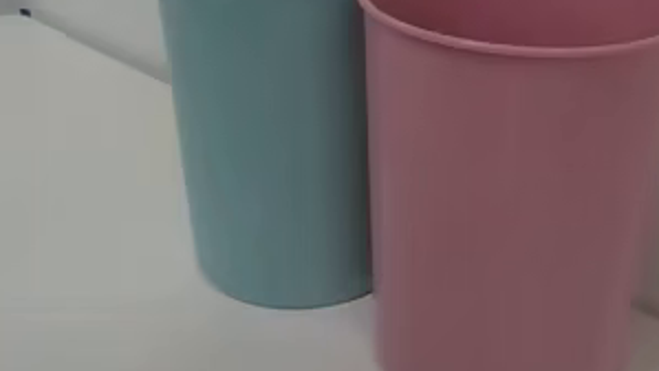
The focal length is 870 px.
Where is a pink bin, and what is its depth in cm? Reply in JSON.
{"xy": [519, 142], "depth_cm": 37.7}
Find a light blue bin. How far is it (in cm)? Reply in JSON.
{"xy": [265, 34], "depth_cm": 45.7}
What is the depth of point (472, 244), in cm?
40.9
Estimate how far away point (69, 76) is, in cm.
85.7
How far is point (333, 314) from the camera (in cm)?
54.0
